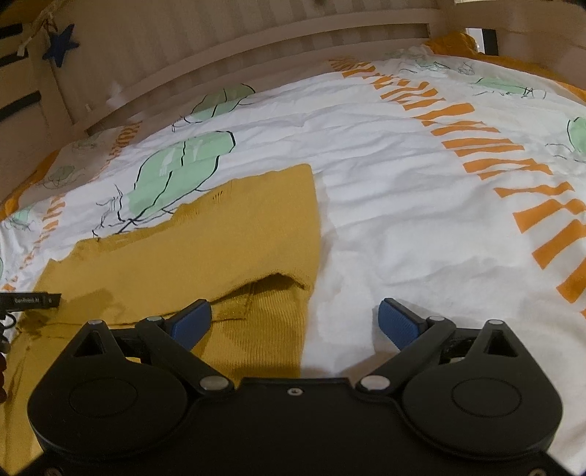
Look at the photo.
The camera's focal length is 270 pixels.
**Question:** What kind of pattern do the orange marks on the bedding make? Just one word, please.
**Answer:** Stripes

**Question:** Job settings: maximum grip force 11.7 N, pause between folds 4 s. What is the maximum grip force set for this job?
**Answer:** The maximum grip force is set to 11.7 N.

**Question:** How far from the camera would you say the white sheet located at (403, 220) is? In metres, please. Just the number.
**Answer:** 0.187

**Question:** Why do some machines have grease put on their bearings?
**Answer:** Grease reduces friction and wear between the moving parts.

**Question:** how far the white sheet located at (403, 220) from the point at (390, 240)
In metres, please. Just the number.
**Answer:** 0.021

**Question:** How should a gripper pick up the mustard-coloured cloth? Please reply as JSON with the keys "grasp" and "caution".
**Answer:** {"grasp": "pinch a folded edge gently and lift slowly", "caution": "avoid catching the bedding underneath"}

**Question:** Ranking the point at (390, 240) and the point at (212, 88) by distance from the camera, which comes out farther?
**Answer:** point at (212, 88)

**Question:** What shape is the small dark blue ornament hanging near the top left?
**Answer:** It is shaped like a star.

